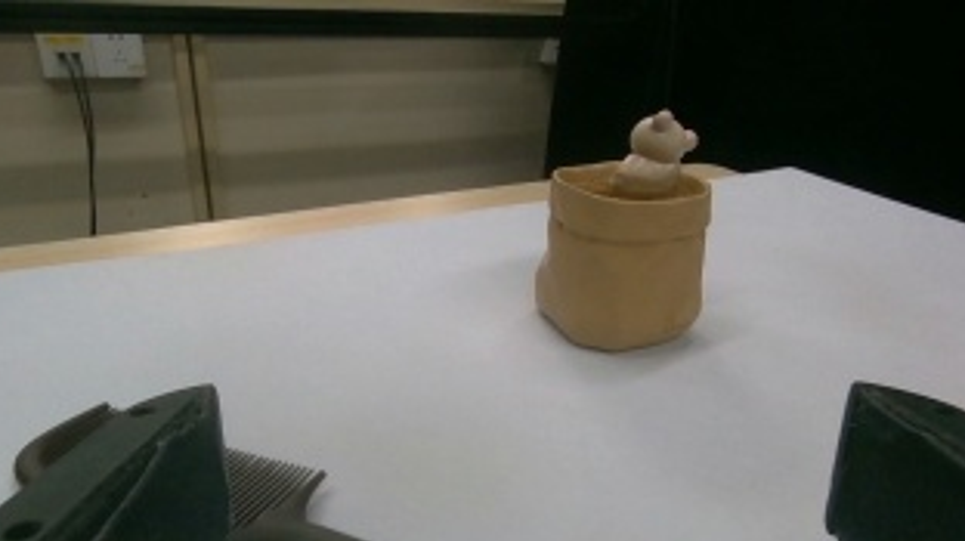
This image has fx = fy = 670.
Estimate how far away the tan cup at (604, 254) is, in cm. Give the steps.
Actual span ≈ 7.3 cm
Edges: (548, 249), (699, 265)
Apparent span = √((699 − 548)² + (265 − 249)²) = 152 px
Distance = focal length × actual span ÷ apparent span = 670 × 7.3 ÷ 152 = 32.2 cm
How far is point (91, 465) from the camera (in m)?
0.070
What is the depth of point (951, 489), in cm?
7.3
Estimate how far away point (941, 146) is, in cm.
85.3
